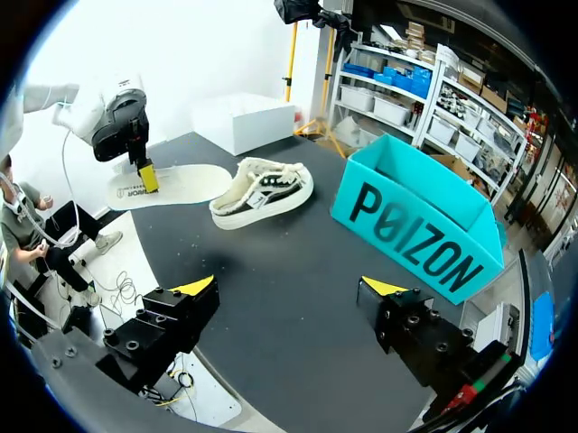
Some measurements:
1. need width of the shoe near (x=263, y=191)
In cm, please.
14.0
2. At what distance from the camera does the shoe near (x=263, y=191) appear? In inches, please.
15.2
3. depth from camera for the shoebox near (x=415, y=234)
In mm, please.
299
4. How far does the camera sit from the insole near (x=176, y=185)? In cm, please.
26.7
